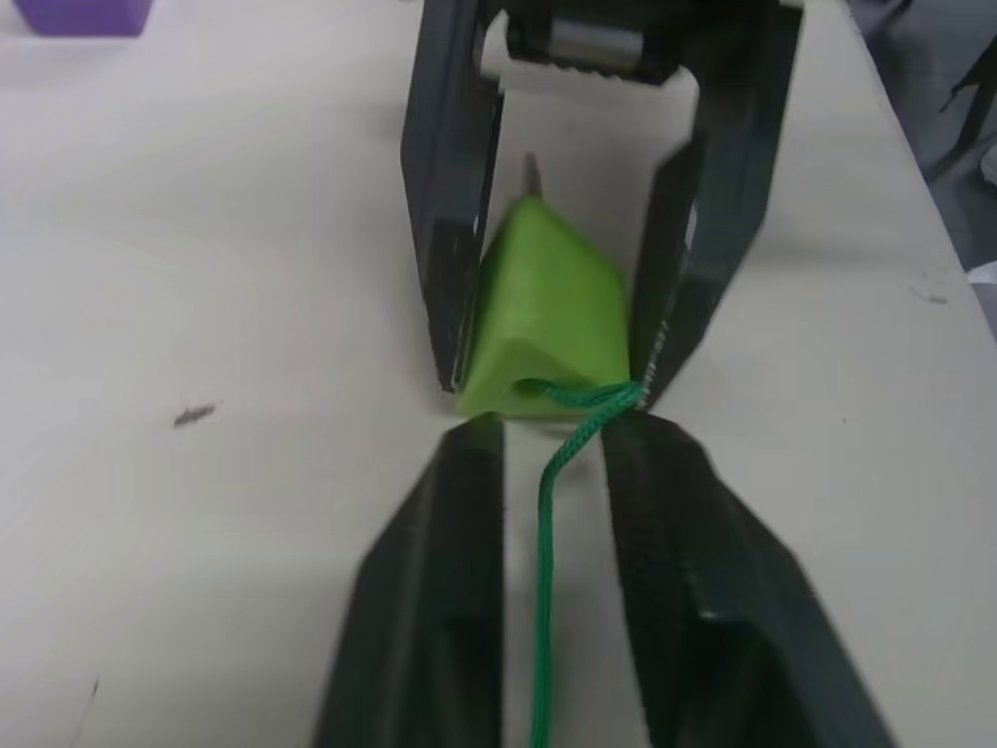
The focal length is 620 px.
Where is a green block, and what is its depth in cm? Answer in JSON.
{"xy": [552, 296], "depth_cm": 10.1}
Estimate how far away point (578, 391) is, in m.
0.10
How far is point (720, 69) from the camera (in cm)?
10.7
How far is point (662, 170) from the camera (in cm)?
11.4
